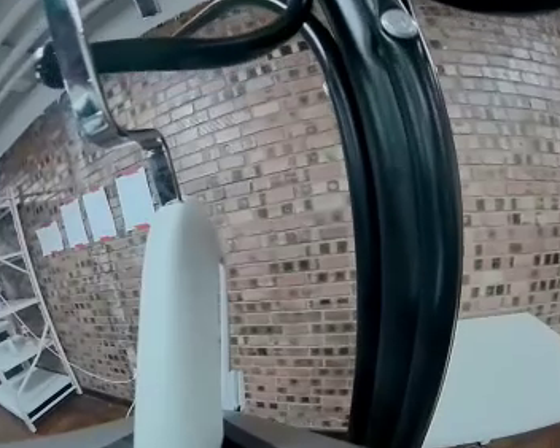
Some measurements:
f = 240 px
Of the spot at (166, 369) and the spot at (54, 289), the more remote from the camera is the spot at (54, 289).
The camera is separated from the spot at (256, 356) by 1116 mm.
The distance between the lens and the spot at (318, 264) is 1060 mm.
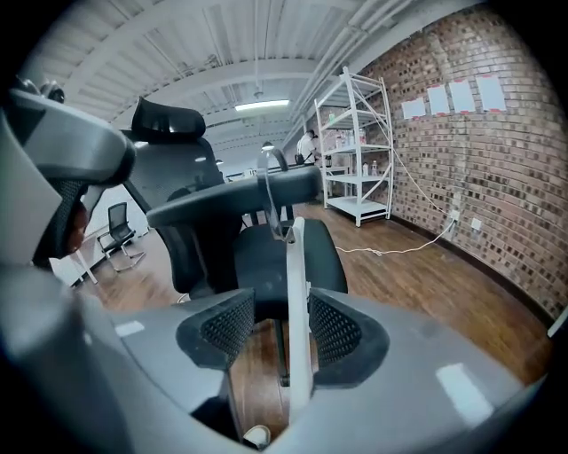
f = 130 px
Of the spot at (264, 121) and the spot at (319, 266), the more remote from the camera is the spot at (264, 121).
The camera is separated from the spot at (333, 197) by 3142 mm.
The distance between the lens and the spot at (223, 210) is 103 mm.
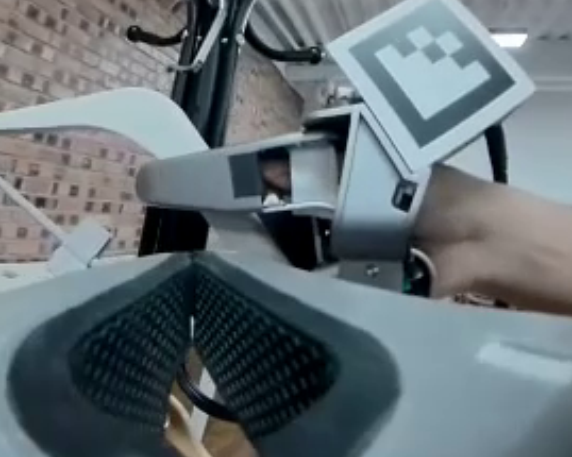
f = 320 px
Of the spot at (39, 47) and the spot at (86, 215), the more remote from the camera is the spot at (86, 215).
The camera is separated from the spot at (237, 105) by 2262 mm.
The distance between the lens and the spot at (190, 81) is 251 mm.
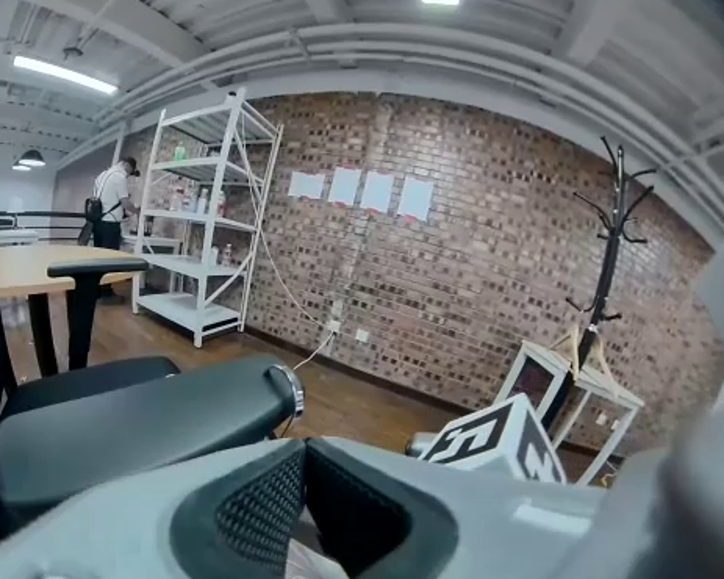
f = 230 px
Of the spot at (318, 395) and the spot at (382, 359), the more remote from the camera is the spot at (382, 359).
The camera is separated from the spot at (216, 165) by 1431 mm.
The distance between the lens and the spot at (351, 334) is 1927 mm.
